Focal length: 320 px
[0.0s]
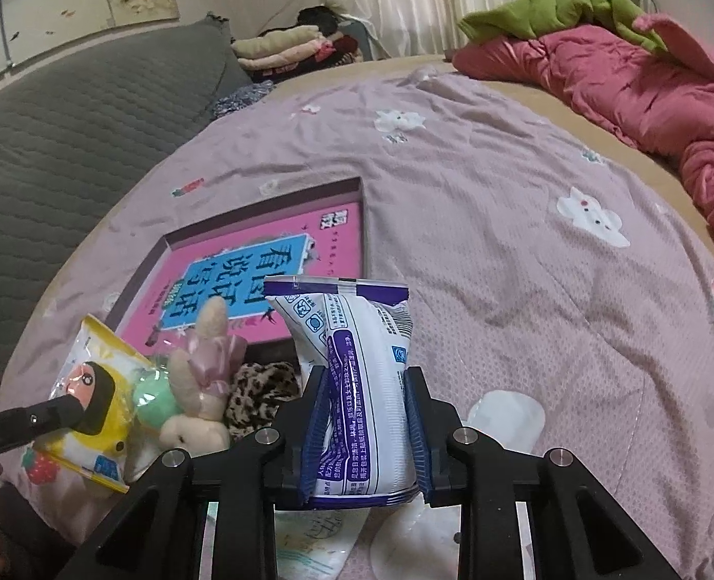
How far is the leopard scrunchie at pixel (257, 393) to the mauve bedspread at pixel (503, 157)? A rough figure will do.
About 40 cm.

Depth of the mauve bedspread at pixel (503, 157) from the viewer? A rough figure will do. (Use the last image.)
About 36 cm.

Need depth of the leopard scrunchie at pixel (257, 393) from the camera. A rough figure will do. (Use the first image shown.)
About 16 cm.

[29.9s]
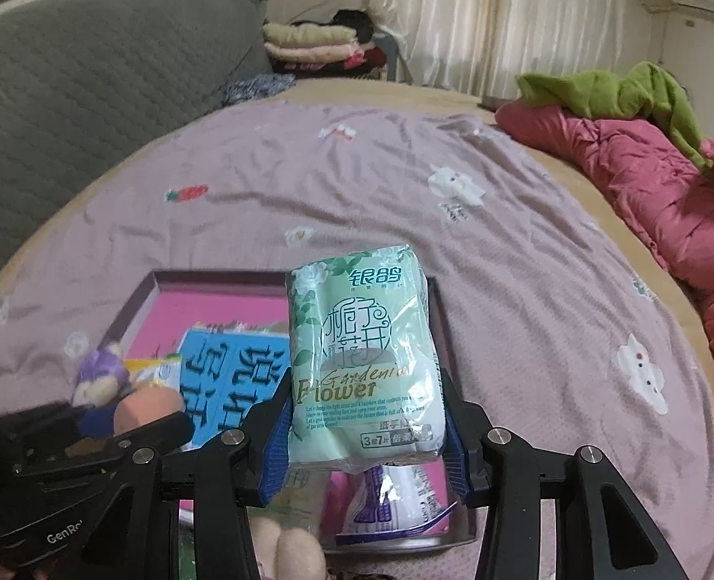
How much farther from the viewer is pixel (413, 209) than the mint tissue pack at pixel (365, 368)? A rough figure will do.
About 31 cm.

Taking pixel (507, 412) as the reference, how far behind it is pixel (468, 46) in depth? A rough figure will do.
About 163 cm.

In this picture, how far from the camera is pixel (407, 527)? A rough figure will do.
About 13 cm.

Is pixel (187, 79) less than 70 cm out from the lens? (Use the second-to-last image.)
No.

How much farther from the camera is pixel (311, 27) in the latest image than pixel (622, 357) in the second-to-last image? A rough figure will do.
112 cm.

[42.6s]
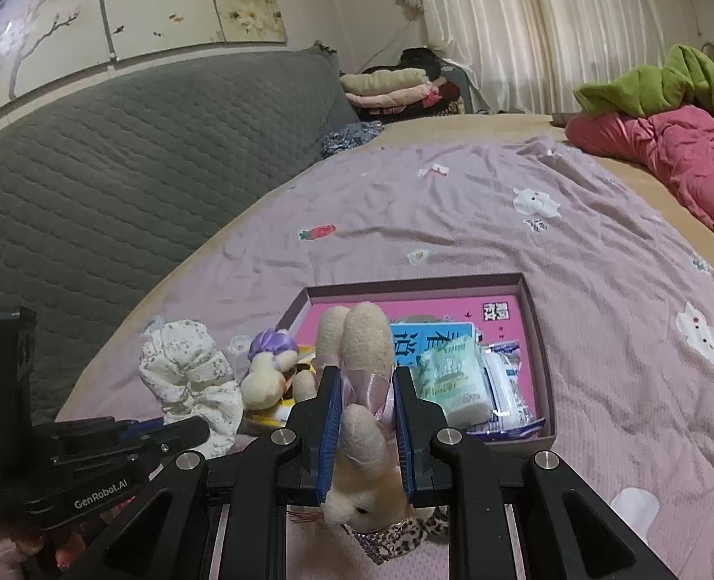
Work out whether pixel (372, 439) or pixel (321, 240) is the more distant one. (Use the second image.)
Pixel (321, 240).

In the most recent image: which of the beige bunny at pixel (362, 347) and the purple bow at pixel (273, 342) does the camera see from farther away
The purple bow.

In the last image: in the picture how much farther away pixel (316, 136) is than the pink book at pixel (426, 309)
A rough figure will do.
About 91 cm.

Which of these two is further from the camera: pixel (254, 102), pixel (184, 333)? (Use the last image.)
Pixel (254, 102).

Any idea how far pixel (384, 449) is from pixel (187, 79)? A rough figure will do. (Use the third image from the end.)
About 149 cm.

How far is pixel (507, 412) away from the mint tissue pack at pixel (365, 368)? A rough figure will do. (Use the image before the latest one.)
About 18 cm.

